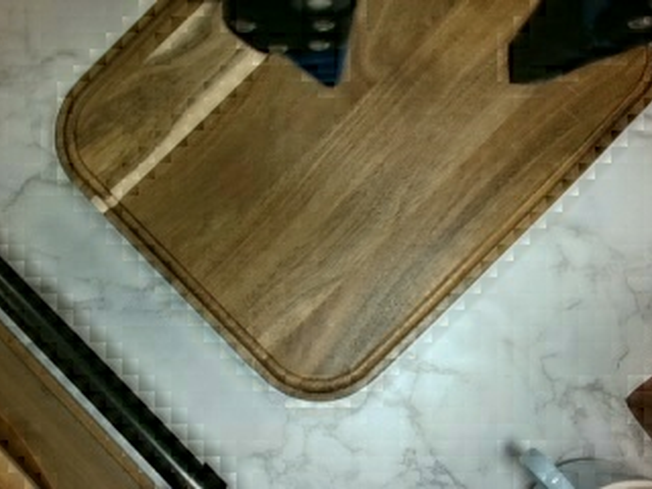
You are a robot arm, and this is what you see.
For this image, is the tray at (351,204) less than 34 inches away from the camera? yep
I want to know how far the surface at (329,223) is from the tray at (351,204). Reply in plain English. It's about 0.8 inches.
What is the distance between the surface at (518,308) and the surface at (96,194), measured point to point? Reply in plain English. About 12.6 inches apart.
distance from camera to the surface at (329,223)? Reply in plain English. Roughly 17.9 inches.
